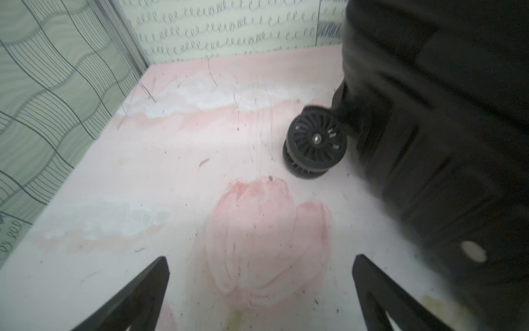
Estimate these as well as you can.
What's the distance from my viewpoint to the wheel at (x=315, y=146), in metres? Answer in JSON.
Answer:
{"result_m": 0.157}
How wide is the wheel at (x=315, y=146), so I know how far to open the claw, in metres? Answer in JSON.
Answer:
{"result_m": 0.062}
